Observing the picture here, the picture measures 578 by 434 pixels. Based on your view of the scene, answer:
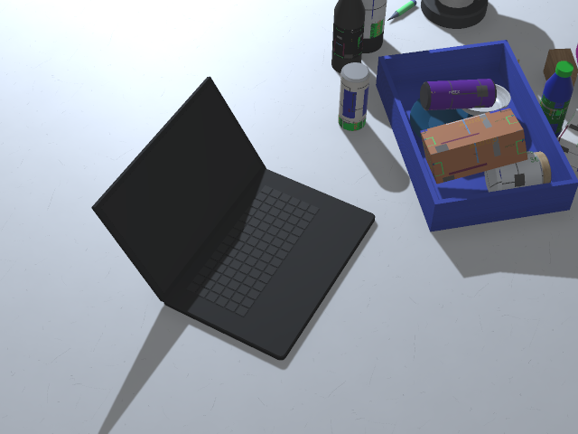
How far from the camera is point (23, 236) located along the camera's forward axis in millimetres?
1775

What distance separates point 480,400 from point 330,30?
0.90m

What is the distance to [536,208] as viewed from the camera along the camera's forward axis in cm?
179.7

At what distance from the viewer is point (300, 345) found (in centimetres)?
163.7

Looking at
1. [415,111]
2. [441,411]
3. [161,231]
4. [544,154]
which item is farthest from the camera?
[415,111]

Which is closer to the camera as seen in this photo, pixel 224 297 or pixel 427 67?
pixel 224 297

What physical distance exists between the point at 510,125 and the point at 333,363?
0.52 metres

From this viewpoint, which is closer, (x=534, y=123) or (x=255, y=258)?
(x=255, y=258)

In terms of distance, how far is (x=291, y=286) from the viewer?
169.7 cm

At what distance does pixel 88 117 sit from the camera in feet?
6.43

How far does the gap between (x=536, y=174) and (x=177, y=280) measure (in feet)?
2.14

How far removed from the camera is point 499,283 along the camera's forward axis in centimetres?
171.8

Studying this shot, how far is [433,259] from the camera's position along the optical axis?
174.9cm

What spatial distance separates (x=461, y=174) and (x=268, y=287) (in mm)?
393

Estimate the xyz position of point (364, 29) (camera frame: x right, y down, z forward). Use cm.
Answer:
(15.1, -37.5, 203.4)

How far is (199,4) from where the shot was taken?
7.145 feet

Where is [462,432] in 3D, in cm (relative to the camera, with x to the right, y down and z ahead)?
(26.3, 32.6, 154.1)
